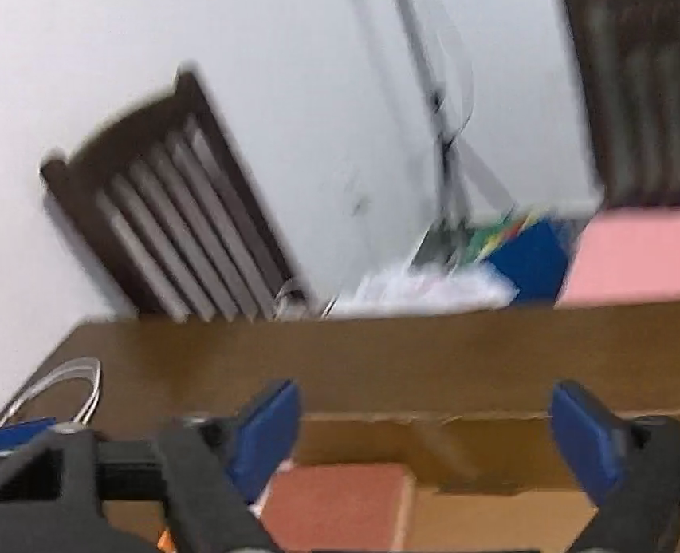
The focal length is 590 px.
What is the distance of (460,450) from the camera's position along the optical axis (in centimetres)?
35.8

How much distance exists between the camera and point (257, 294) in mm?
1152

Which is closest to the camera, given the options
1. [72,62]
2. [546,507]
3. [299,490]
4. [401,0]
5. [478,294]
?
[546,507]

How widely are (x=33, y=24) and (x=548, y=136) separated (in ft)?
4.80

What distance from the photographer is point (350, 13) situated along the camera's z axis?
1683 mm

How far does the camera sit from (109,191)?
2.749ft

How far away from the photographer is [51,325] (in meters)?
0.81

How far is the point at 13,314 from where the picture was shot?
0.75m

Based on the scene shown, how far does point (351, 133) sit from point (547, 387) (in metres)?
1.32

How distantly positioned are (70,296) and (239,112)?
57.6 cm

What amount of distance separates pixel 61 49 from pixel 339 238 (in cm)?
89.7

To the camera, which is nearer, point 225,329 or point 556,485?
point 556,485

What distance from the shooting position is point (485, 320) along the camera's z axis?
0.52m

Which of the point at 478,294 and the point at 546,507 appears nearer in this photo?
the point at 546,507

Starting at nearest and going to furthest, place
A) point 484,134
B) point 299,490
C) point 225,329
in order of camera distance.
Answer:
point 299,490
point 225,329
point 484,134

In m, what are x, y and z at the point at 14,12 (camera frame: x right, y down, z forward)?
(-0.509, -0.384, 0.739)

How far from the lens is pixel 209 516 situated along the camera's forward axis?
0.07 m

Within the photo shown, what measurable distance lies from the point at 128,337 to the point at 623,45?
952mm

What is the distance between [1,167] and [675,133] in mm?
1172

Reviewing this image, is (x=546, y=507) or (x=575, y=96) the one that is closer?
(x=546, y=507)

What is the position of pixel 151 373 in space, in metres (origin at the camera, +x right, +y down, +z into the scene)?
(-0.221, 0.112, 0.661)

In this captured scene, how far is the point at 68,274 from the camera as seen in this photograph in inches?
33.10

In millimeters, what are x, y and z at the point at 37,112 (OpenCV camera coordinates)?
(-466, -238, 793)
